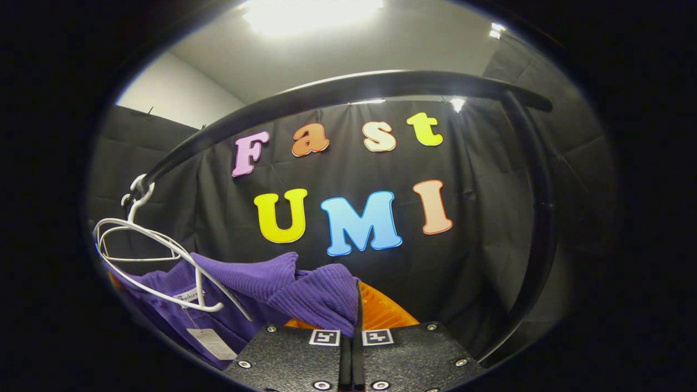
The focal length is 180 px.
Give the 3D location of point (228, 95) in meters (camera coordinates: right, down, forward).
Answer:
(-1.668, -1.607, 1.637)

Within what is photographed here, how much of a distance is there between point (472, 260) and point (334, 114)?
4.052 ft

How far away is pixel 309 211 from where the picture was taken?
2.807 feet

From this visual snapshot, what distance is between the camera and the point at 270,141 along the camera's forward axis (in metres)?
0.98

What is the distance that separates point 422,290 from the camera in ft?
2.34

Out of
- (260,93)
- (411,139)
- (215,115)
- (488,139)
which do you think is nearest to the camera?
(488,139)

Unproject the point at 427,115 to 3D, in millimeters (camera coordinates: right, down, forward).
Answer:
(498, -583, 932)

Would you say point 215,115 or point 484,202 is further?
point 215,115

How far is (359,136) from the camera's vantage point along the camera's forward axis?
940 millimetres

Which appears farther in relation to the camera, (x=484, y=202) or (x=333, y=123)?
(x=333, y=123)

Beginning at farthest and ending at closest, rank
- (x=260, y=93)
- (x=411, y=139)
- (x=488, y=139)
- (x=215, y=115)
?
(x=260, y=93), (x=215, y=115), (x=411, y=139), (x=488, y=139)

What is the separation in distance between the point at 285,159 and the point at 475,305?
148.8 centimetres

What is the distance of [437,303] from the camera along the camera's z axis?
2.278 feet

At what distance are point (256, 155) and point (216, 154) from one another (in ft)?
1.13

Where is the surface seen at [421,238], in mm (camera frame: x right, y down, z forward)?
(348, 229, 765)

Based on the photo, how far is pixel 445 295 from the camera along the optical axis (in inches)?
27.32

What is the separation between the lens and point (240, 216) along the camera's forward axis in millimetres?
859

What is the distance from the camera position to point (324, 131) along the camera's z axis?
0.97 m

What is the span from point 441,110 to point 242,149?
133.8cm

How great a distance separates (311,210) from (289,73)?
2177 mm

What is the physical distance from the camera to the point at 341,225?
81.8cm

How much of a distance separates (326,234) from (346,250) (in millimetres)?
128

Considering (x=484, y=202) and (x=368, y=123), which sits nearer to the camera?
(x=484, y=202)
